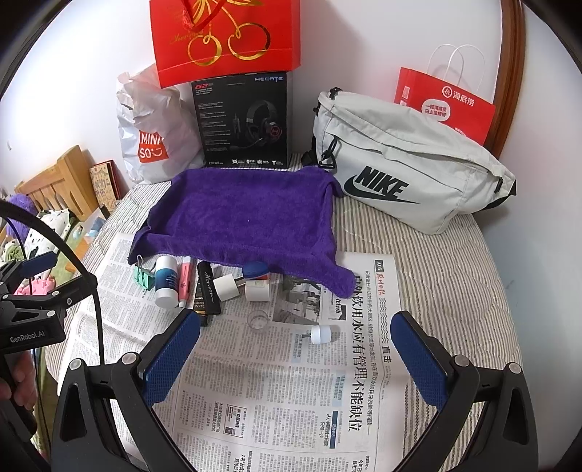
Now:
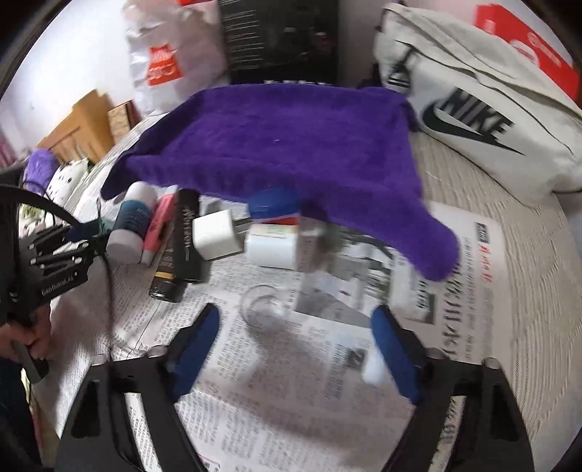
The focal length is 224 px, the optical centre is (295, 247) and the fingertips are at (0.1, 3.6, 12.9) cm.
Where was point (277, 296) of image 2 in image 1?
[263, 315]
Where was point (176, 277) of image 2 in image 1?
[206, 312]
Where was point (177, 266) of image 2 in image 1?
[206, 306]
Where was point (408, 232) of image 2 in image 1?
[325, 278]
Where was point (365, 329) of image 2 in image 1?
[308, 325]
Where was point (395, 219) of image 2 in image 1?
[318, 272]
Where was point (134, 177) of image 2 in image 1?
[153, 248]
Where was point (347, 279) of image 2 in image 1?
[296, 303]
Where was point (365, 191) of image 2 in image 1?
[302, 259]
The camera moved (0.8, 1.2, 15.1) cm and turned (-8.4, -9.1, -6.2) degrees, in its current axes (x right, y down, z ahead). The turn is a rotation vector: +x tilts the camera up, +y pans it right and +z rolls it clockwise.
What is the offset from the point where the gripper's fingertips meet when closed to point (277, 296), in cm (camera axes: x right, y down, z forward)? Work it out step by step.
In image 1: (263, 315)
Lens distortion: too large to triangulate
Depth ≈ 14.3 cm
Right of the camera = (x − centre x) × depth / focal length = (277 − 295) × 14.3 / 224 = -1.1 cm
Down from the camera = (y − centre y) × depth / focal length = (296 − 247) × 14.3 / 224 = 3.1 cm
Offset = (right, down, depth) − fingertips = (-1.1, 3.1, 14.3) − (0.1, 3.6, 12.9) = (-1.2, -0.5, 1.4) cm
If I closed now, would that point be between the fingertips? maybe
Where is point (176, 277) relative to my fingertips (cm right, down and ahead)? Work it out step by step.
In image 1: (206, 312)
Lens distortion: noticeable, but triangulation still works here
Corrected for the turn = (206, 312) rotated by (8.4, 9.1, 6.2) degrees = (243, 268)
Disparity in x = 243 − 176 = 67 px
Pixels from centre = 243 − 295 = -52 px
Depth = (focal length × move right − pixels from centre × move ahead) / disparity = (224 × 0.8 − (-52) × 15.1) / 67 = (179.2 − (-785.2)) / 67 = 964.4 / 67 = 14.4 cm
Right of the camera ≈ -8.6 cm
Down from the camera ≈ 2.2 cm
Offset = (right, down, depth) − fingertips = (-8.6, 2.2, 14.4) − (0.1, 3.6, 12.9) = (-8.7, -1.4, 1.5) cm
If I closed now, would that point be between the fingertips? no
